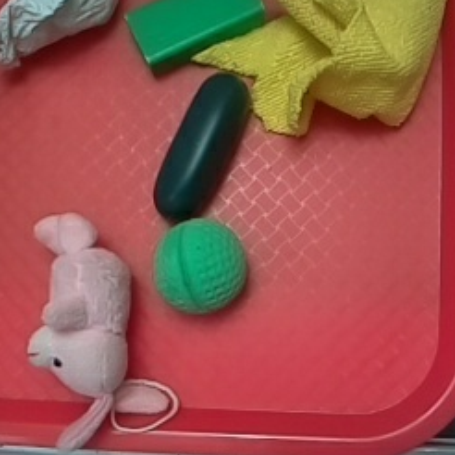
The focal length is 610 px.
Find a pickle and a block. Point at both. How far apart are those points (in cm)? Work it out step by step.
Pickle: at (202, 143), depth ≈ 27.8 cm
Block: at (195, 13), depth ≈ 28.8 cm
Difference across the image ≈ 6.5 cm
Depth difference = 28.8 - 27.8 = 1.0 cm
Distance = √(difference across the image² + depth difference²) = √(6.5² + 1.0²) = 6.6 cm
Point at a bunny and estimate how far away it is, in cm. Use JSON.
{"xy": [84, 317], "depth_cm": 25.6}
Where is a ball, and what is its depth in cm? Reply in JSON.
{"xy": [200, 265], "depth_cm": 25.9}
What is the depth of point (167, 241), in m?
0.265
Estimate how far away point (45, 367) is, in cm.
26.1
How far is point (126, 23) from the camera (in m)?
0.290
